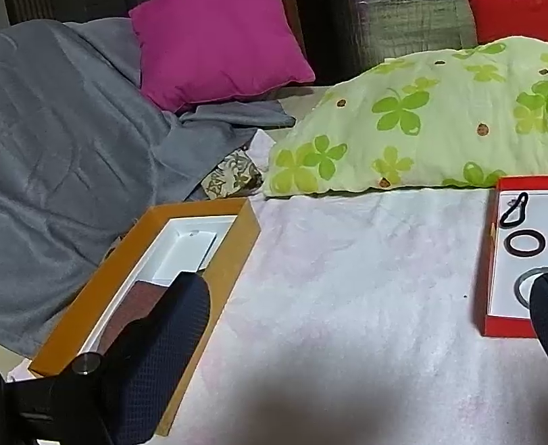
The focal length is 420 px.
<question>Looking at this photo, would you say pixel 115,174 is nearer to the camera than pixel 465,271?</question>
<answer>No</answer>
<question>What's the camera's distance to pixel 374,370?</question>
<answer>~38.9 cm</answer>
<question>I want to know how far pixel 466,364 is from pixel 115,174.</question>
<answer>~66.0 cm</answer>
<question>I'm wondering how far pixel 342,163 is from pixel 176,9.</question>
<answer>~59.2 cm</answer>
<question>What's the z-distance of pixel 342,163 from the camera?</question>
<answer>~65.6 cm</answer>
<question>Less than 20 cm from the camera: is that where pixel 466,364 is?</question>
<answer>No</answer>
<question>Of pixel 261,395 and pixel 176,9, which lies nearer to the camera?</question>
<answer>Pixel 261,395</answer>
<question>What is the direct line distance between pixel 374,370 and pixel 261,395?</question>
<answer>~11.8 cm</answer>
